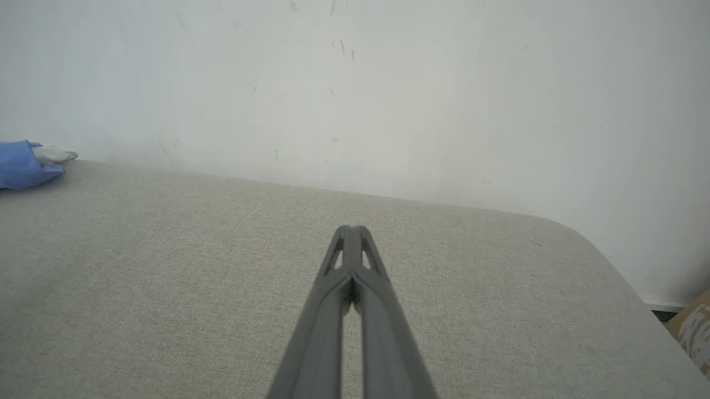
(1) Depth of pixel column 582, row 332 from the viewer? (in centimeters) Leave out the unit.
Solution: 26.3
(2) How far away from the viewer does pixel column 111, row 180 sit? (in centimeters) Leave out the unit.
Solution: 42.7
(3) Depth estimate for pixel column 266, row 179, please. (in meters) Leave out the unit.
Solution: 0.616
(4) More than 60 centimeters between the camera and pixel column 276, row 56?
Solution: Nope.
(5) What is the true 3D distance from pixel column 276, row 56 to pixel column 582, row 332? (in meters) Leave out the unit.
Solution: 0.564
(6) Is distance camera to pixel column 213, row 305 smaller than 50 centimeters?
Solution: Yep.
